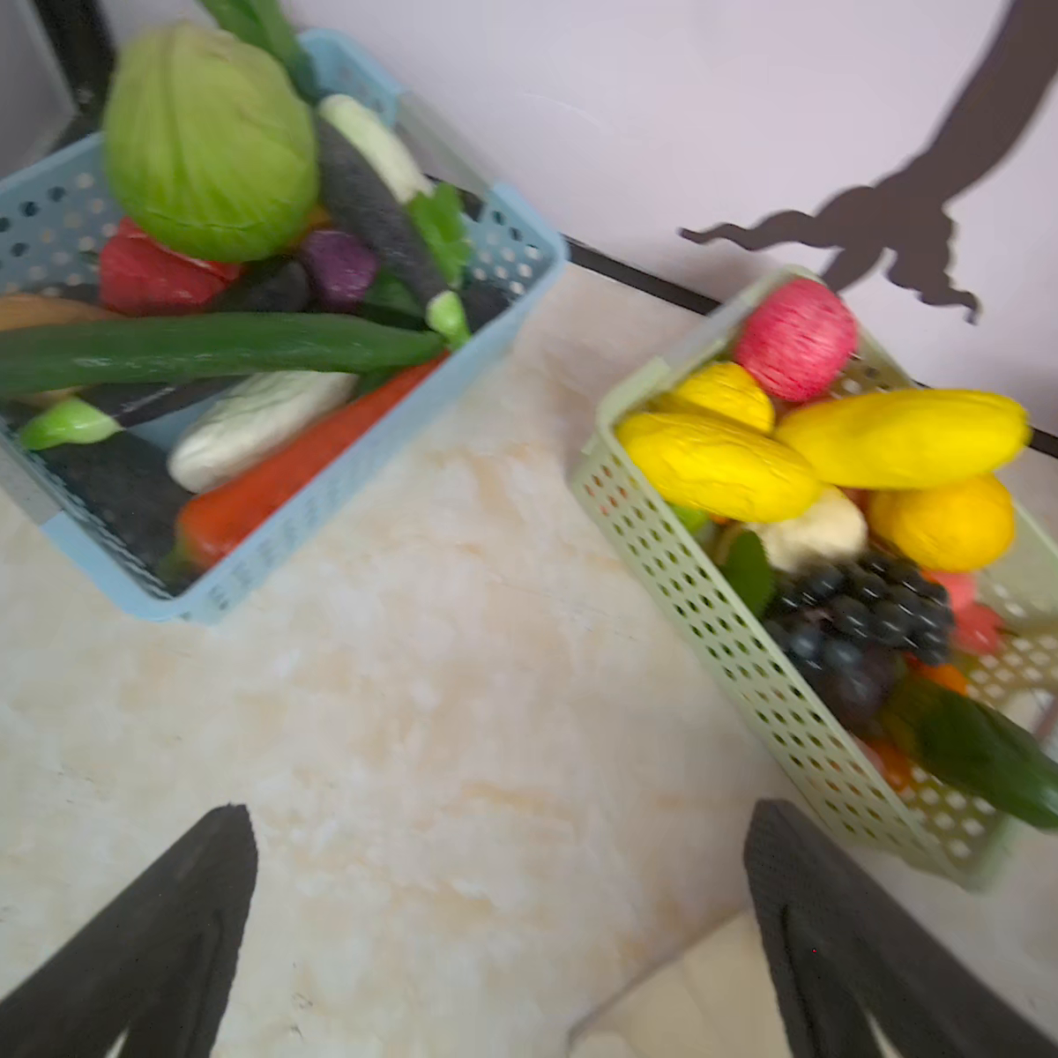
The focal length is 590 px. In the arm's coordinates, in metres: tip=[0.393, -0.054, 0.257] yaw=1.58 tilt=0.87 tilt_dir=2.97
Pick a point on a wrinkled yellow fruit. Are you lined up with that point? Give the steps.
Wrinkled yellow fruit: pixel (948, 526)
Going straight down, the gripper lands at: (393, 789)
Gap right in the image ≈ 0.304 m
Gap up in the image ≈ 0.128 m
Image right, in the arm's axes = (cos(yaw), sin(yaw)) = (cos(1.58), sin(1.58)) = (-0.009, 1.000)
Image up, in the arm's axes = (-sin(yaw), cos(yaw)) = (-1.000, -0.009)
Move = gap right · image right + gap up · image up = 0.304 · (-0.009, 1.000) + 0.128 · (-1.000, -0.009) = (-0.131, 0.303) m
New position = tip + move = (0.393, -0.054) + (-0.131, 0.303) = (0.262, 0.249) m
Distance to move = √((-0.131)² + 0.303²) = 0.330 m
Lined up (within 0.02 m)? 0.330 ≥ 0.02, so no
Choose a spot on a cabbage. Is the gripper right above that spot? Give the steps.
Cabbage: pixel (207, 119)
Going straight down, the gripper lands at: (393, 789)
Gap right in the image ≈ -0.108 m
Gap up in the image ≈ 0.262 m
Image right, in the arm's axes = (cos(yaw), sin(yaw)) = (cos(1.58), sin(1.58)) = (-0.009, 1.000)
Image up, in the arm's axes = (-sin(yaw), cos(yaw)) = (-1.000, -0.009)
Move = gap right · image right + gap up · image up = -0.108 · (-0.009, 1.000) + 0.262 · (-1.000, -0.009) = (-0.261, -0.110) m
New position = tip + move = (0.393, -0.054) + (-0.261, -0.110) = (0.132, -0.164) m
Distance to move = √((-0.261)² + (-0.110)²) = 0.283 m
Lined up (within 0.02 m)? 0.283 ≥ 0.02, so no
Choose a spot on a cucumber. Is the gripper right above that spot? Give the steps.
Cucumber: pixel (213, 343)
Going straight down, the gripper lands at: (393, 789)
Gap right in the image ≈ -0.102 m
Gap up in the image ≈ 0.186 m
Image right, in the arm's axes = (cos(yaw), sin(yaw)) = (cos(1.58), sin(1.58)) = (-0.009, 1.000)
Image up, in the arm's axes = (-sin(yaw), cos(yaw)) = (-1.000, -0.009)
Move = gap right · image right + gap up · image up = -0.102 · (-0.009, 1.000) + 0.186 · (-1.000, -0.009) = (-0.185, -0.104) m
New position = tip + move = (0.393, -0.054) + (-0.185, -0.104) = (0.208, -0.158) m
Distance to move = √((-0.185)² + (-0.104)²) = 0.212 m
Lined up (within 0.02 m)? 0.212 ≥ 0.02, so no
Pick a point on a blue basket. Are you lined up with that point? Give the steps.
Blue basket: pixel (13, 240)
Going straight down, the gripper lands at: (393, 789)
Gap right in the image ≈ -0.217 m
Gap up in the image ≈ 0.251 m
Image right, in the arm's axes = (cos(yaw), sin(yaw)) = (cos(1.58), sin(1.58)) = (-0.009, 1.000)
Image up, in the arm's axes = (-sin(yaw), cos(yaw)) = (-1.000, -0.009)
Move = gap right · image right + gap up · image up = -0.217 · (-0.009, 1.000) + 0.251 · (-1.000, -0.009) = (-0.249, -0.219) m
New position = tip + move = (0.393, -0.054) + (-0.249, -0.219) = (0.144, -0.273) m
Distance to move = √((-0.249)² + (-0.219)²) = 0.332 m
Lined up (within 0.02 m)? 0.332 ≥ 0.02, so no
